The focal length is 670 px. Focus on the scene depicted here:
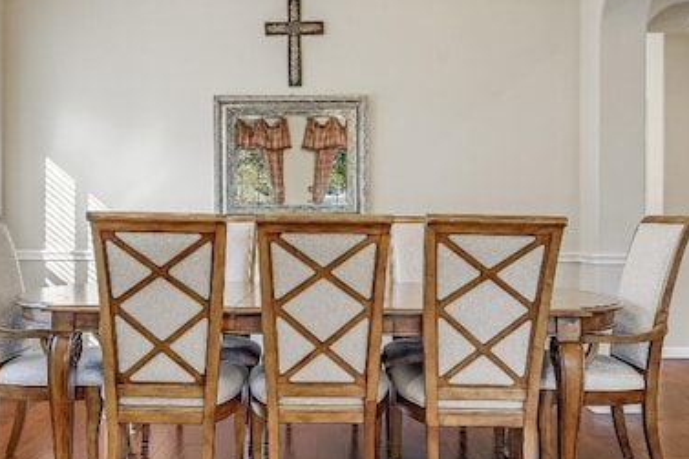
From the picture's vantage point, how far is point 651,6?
13.1ft

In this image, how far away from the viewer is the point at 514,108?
4.17 meters

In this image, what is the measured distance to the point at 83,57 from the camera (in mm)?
4108

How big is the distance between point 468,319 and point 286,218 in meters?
0.69

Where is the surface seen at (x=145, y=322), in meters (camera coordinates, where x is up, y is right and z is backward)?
(-0.31, -0.66, -2.17)

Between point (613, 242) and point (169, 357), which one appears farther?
point (613, 242)

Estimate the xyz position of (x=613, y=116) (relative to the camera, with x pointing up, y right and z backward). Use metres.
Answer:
(0.65, 1.54, -3.91)

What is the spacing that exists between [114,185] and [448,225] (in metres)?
2.69

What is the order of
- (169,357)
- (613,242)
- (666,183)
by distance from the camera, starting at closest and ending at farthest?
(169,357), (613,242), (666,183)

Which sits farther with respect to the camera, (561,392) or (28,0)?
(28,0)

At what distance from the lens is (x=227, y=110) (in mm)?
4093

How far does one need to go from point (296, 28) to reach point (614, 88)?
190 centimetres

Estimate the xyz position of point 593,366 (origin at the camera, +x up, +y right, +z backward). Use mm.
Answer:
(-524, 947, -2589)

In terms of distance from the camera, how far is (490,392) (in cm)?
224

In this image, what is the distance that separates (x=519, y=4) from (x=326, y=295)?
2816 mm

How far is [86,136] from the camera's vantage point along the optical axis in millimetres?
4109

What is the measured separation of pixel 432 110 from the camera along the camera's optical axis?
13.6ft

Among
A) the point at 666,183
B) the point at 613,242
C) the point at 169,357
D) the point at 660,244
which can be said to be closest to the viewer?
the point at 169,357

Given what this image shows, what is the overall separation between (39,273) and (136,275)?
7.70 ft

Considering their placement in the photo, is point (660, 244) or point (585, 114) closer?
point (660, 244)

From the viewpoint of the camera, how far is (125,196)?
410cm

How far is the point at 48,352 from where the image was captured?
2347 millimetres

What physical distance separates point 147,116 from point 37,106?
70cm
